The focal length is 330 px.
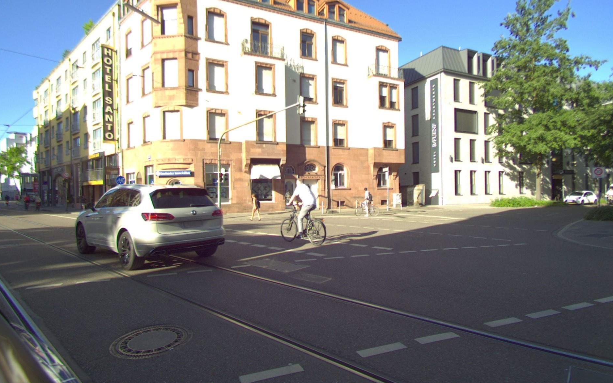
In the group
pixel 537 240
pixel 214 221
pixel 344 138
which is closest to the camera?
pixel 214 221

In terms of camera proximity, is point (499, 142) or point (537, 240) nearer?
point (537, 240)

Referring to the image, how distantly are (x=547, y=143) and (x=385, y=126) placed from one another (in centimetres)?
1577

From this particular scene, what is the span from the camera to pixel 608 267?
6761mm

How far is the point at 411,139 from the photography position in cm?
3738

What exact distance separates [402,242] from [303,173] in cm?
1691

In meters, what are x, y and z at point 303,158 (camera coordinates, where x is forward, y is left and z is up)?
(26.51, 0.24, 2.66)

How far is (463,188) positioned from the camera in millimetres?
34498

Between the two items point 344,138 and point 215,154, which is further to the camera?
point 344,138

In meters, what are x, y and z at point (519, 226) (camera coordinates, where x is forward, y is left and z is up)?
(15.55, -10.04, -1.62)

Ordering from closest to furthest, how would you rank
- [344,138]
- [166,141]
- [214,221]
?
[214,221] < [166,141] < [344,138]

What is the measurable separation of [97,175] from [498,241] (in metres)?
34.5

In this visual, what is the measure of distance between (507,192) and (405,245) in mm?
34862

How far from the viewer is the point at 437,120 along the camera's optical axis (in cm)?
3394

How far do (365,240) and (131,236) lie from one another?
6909 millimetres

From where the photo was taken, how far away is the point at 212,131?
23.6m

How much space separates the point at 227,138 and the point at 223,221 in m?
19.0

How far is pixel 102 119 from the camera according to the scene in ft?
97.3

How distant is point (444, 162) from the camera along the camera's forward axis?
109 ft

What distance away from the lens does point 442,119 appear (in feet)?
110

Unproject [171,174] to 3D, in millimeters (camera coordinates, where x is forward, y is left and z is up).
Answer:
(22642, 9485, 1129)

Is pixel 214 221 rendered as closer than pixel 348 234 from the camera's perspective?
Yes

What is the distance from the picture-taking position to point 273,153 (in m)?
24.5
